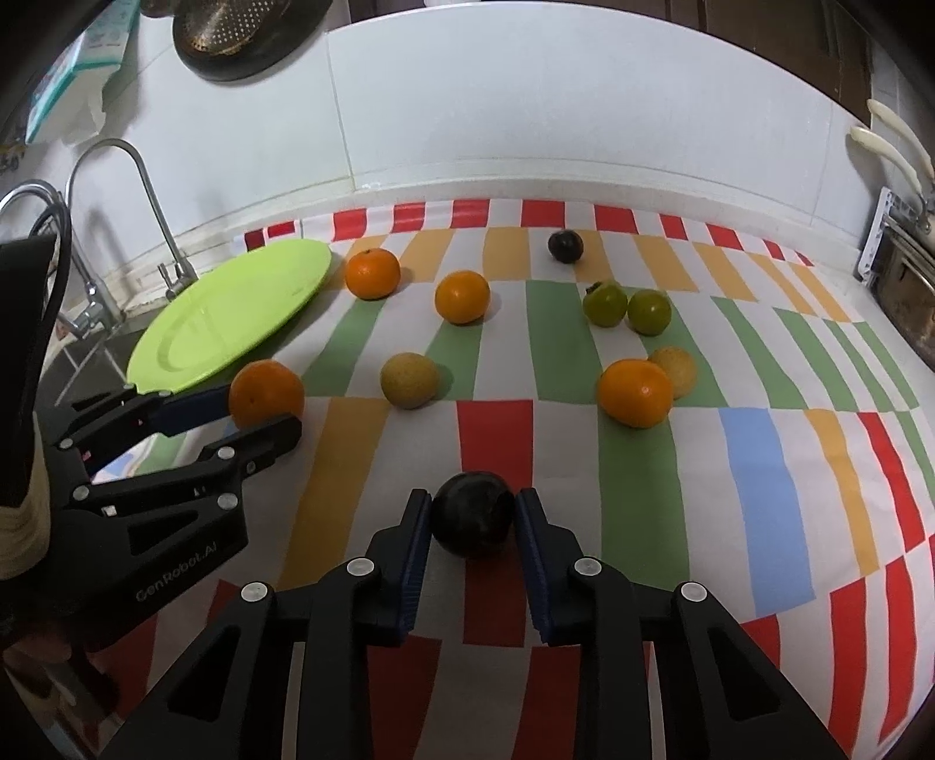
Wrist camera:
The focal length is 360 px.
Going by the photo, to move the orange located at (634, 389) to where the green plate located at (245, 299) is, would you go right or left?

left

To get to the orange located at (634, 389), must the faucet located at (186, 275) move right or left in the picture?

right

in this photo, which way does the green plate located at (245, 299) have to slide to end up at the yellow fruit located at (410, 378): right or left?

right

When the yellow fruit located at (410, 378) is moved over to the faucet located at (186, 275), does it end up farther from the camera or closer to it?

farther

to bring the green plate located at (245, 299) to the yellow fruit located at (410, 378), closer to camera or farther from camera?

closer

If the robot picked up the green plate located at (245, 299) and carried it to the orange located at (634, 389), would that object end up farther from the camera or closer to it than where it started?

closer

